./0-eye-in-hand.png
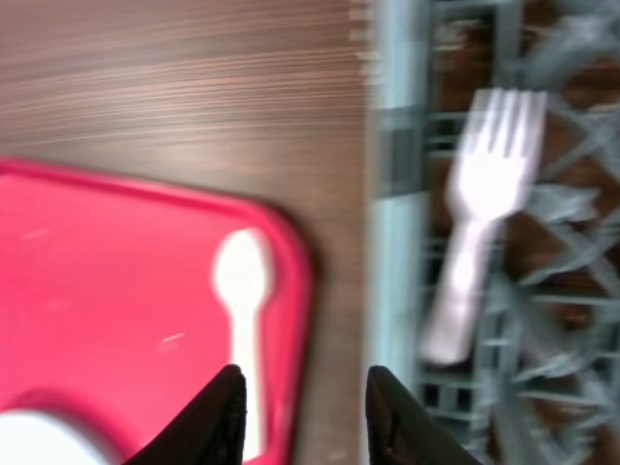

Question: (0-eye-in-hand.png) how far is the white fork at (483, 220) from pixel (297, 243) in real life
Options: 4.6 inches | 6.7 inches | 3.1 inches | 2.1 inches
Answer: 4.6 inches

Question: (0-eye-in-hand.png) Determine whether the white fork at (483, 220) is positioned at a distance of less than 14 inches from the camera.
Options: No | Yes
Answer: Yes

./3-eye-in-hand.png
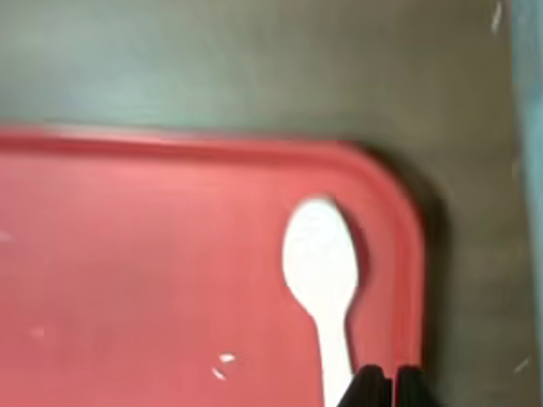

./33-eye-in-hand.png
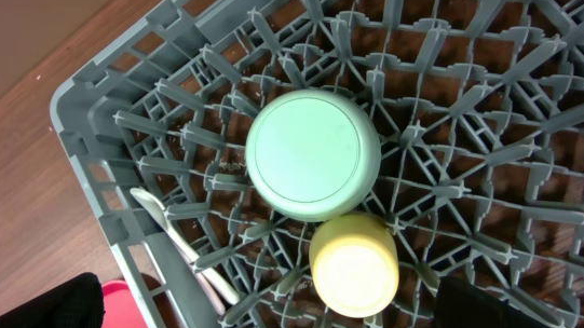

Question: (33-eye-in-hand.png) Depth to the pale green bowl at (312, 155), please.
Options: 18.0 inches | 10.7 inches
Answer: 10.7 inches

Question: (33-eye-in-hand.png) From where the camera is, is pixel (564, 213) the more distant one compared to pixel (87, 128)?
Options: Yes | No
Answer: No

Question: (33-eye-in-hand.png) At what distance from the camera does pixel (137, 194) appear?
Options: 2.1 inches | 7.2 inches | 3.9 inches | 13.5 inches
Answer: 13.5 inches

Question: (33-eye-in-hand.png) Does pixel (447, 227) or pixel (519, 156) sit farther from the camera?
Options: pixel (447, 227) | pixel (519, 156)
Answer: pixel (447, 227)

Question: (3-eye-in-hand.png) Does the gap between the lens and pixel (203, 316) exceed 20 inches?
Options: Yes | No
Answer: No

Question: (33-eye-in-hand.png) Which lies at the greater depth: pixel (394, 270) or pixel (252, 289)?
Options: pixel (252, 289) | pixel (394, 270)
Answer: pixel (252, 289)

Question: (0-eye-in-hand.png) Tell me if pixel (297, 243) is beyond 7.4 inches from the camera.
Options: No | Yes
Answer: Yes

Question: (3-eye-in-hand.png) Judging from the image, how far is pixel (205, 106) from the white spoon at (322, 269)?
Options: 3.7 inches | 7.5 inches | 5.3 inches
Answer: 3.7 inches

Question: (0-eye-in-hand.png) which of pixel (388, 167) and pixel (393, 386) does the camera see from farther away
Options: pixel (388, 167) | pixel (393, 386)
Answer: pixel (388, 167)

